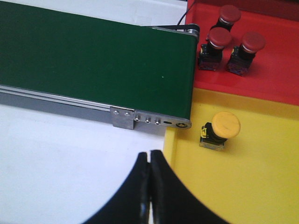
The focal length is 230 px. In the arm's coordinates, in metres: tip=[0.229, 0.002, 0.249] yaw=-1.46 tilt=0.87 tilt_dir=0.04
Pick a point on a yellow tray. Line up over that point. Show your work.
Yellow tray: pixel (261, 187)
Spot straight below the gripper: (139, 211)
Offset right in the picture ≈ 0.180 m
Offset up in the picture ≈ 0.031 m
Picture right, in the arm's axes = (cos(yaw), sin(yaw)) = (cos(-1.46), sin(-1.46)) = (0.111, -0.994)
Picture up, in the arm's axes = (-sin(yaw), cos(yaw)) = (0.994, 0.111)
Move = offset right × picture right + offset up × picture up = 0.180 × (0.111, -0.994) + 0.031 × (0.994, 0.111) = (0.051, -0.175) m
New position = tip + move = (0.229, 0.002) + (0.051, -0.175) = (0.280, -0.173) m
Distance to move = √(0.051² + (-0.175)²) = 0.182 m
Lined up already (within 0.02 m)? 0.182 ≥ 0.02, so no
